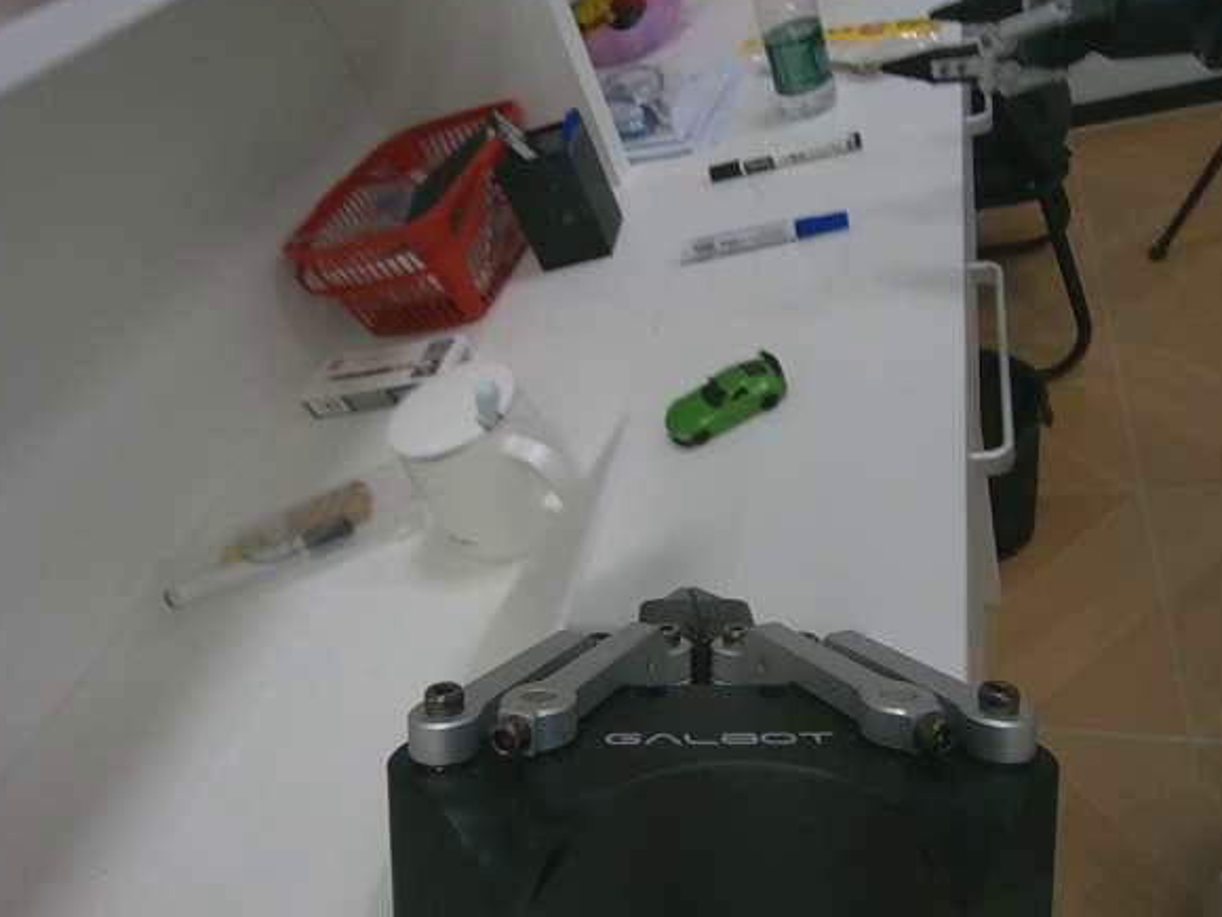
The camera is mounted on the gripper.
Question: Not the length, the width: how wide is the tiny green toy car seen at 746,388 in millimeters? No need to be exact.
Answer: Around 36 mm across.

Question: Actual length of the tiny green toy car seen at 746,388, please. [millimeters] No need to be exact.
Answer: Around 83 mm, longest side.

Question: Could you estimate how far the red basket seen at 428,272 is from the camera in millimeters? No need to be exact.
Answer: About 701 mm from the camera.

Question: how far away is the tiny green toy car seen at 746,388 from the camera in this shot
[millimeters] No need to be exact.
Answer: 526 mm from the camera.

